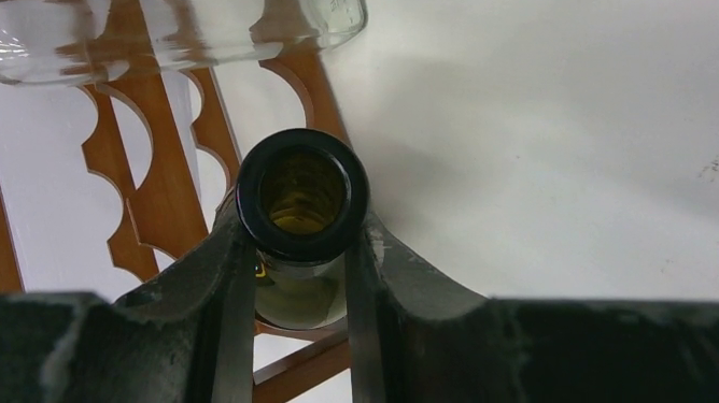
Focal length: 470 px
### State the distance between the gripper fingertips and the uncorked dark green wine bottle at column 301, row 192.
about 0.9 inches

